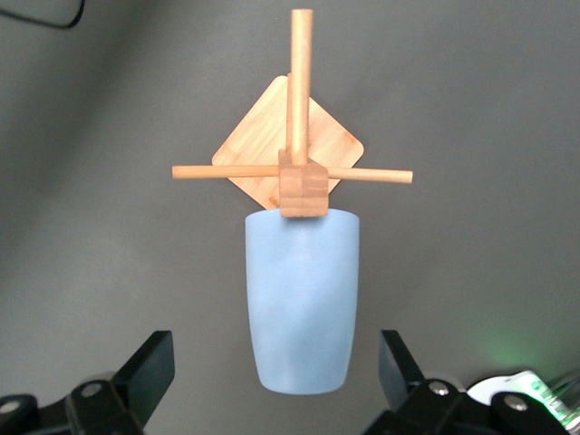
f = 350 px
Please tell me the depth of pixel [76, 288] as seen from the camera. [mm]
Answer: 541 mm
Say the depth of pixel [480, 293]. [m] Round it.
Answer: 0.57 m
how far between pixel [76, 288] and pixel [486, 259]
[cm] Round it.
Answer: 65 cm
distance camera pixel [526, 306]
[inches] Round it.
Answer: 23 in
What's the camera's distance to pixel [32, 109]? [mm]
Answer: 482 mm
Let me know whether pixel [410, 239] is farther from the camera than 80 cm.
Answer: no
